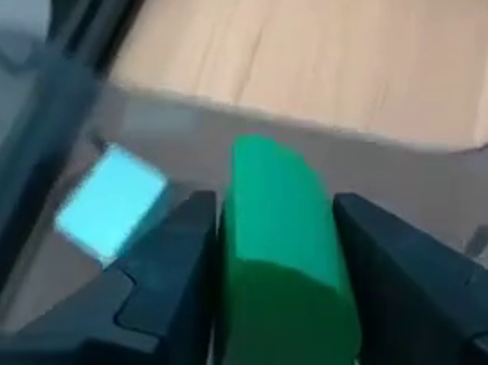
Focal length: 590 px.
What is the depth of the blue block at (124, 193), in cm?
21.6
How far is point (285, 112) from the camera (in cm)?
24.3
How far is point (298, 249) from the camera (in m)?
0.084
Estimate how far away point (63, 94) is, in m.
0.225
